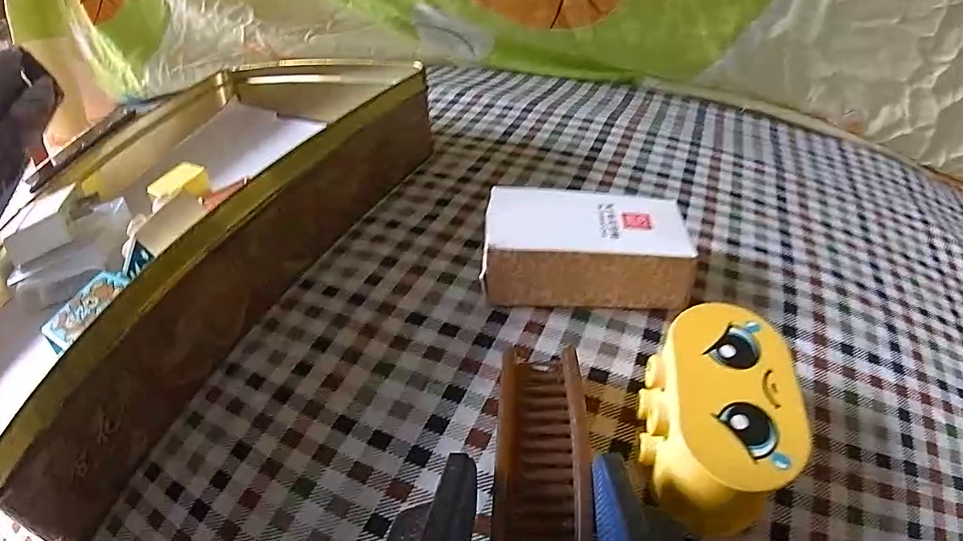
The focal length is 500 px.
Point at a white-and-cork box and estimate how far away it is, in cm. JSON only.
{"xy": [553, 246], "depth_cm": 16.7}
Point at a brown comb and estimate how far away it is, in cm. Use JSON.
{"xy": [540, 536], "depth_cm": 10.7}
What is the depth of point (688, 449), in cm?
10.8
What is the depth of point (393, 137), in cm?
22.4
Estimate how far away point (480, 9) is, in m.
0.302
